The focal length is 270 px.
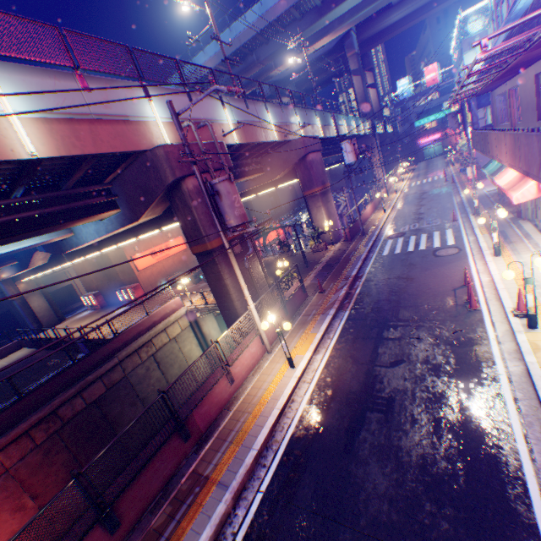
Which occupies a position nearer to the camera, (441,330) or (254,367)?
(441,330)

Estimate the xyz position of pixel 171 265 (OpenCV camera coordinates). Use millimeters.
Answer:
(-11062, -518, 30125)

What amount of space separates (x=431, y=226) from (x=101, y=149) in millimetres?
20970

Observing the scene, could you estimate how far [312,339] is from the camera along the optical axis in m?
11.4

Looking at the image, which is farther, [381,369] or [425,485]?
[381,369]

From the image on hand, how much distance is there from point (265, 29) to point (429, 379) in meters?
42.9

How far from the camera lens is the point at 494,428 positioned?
608 cm

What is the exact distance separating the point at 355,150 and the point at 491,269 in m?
13.9

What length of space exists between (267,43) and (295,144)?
83.9 ft

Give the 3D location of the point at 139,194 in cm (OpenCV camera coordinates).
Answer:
(-580, -334, 1195)

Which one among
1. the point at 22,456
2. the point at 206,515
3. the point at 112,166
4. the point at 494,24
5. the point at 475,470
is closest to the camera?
the point at 475,470

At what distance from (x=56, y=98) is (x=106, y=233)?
7.33 m

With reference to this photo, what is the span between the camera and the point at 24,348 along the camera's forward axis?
26750 millimetres

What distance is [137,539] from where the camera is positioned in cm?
625

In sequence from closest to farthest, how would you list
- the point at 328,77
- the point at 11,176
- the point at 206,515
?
1. the point at 206,515
2. the point at 11,176
3. the point at 328,77

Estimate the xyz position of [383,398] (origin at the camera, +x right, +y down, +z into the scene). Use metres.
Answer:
(3.25, 3.69, 7.79)

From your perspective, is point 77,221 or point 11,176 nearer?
point 11,176

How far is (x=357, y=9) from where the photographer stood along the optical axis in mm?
35062

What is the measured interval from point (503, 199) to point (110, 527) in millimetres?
25175

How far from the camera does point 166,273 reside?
96.7ft

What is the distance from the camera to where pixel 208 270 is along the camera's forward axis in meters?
12.8

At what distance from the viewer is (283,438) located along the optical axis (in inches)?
303

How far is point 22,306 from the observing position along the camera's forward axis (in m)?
29.9
